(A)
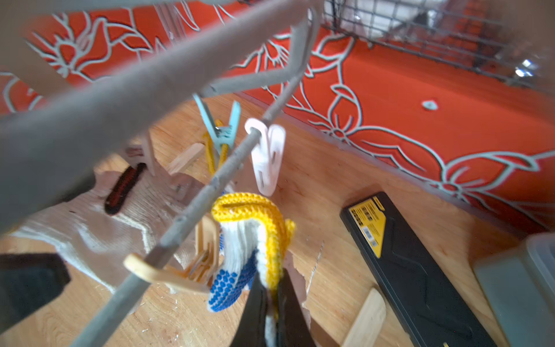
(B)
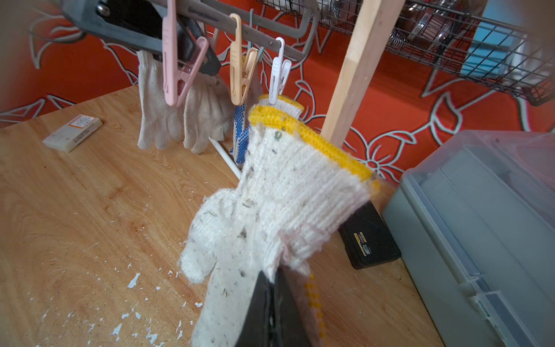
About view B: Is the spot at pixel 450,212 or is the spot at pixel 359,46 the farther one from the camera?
Between the spot at pixel 450,212 and the spot at pixel 359,46, the one lying at greater depth is the spot at pixel 450,212.
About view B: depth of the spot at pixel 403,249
Measured from the camera, the spot at pixel 403,249 is 347 mm away.
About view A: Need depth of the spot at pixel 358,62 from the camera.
Measured from the camera, the spot at pixel 358,62 is 323 mm away.
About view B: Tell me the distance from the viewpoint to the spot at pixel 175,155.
Looking through the camera, the spot at pixel 175,155 is about 447 mm away.
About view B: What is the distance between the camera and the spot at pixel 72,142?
Looking through the camera, the spot at pixel 72,142 is about 417 mm away.
